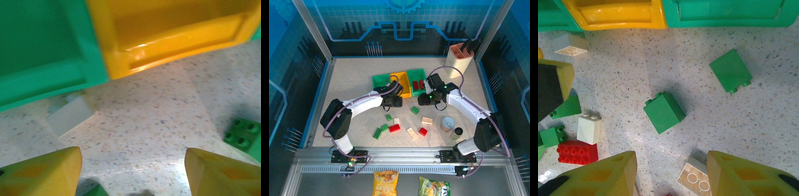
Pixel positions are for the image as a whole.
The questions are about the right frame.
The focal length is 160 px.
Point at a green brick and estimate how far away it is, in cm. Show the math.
Location: (663, 111)
Opposite edges: (655, 98), (673, 126)
Span in the image = √((673 - 655)² + (126 - 98)²) = 33 px
Physical span ≈ 3.9 cm
Depth = focal length · physical span / span in the image = 160 · 3.9 / 33 = 18.9 cm
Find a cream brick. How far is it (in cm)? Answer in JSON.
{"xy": [695, 178], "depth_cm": 19.4}
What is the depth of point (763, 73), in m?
0.179
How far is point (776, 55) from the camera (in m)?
0.174
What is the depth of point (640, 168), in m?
0.241
